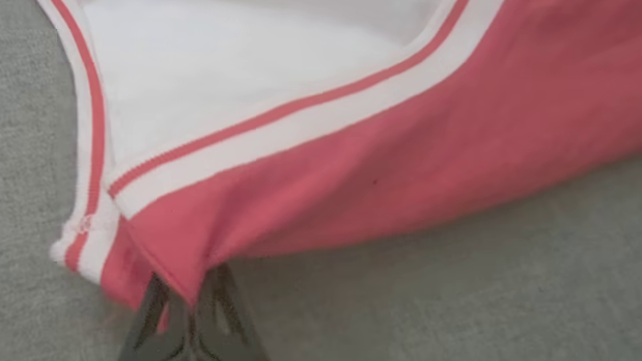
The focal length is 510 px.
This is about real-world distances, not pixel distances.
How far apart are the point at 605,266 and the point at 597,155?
3.8 cm

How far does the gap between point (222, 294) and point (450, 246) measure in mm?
93

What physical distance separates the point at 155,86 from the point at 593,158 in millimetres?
148

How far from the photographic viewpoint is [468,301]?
0.159 meters

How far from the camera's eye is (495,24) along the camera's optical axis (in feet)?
0.653

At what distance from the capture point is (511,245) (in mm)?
175

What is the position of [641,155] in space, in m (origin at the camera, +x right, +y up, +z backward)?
(0.114, 0.008, -0.217)

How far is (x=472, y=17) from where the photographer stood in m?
0.197

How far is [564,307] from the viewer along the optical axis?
17.0 cm

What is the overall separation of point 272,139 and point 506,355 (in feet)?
0.298

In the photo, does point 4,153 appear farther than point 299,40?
No

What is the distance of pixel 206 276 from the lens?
9.5 centimetres

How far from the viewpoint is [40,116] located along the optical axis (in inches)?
5.73

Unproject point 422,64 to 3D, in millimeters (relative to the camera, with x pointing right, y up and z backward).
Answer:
(30, 36, -176)

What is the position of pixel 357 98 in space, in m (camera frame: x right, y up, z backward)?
(0.009, 0.023, -0.152)

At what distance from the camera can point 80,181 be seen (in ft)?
0.446

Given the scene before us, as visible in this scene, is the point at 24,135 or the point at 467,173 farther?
the point at 467,173

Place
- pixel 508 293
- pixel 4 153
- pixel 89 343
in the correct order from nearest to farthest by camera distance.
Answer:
pixel 89 343 < pixel 4 153 < pixel 508 293

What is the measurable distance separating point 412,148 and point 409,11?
7.0cm

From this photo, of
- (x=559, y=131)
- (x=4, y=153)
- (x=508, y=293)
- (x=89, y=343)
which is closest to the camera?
(x=89, y=343)

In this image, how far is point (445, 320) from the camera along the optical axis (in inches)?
6.05

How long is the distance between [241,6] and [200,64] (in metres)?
0.035

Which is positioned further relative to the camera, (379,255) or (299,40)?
(299,40)
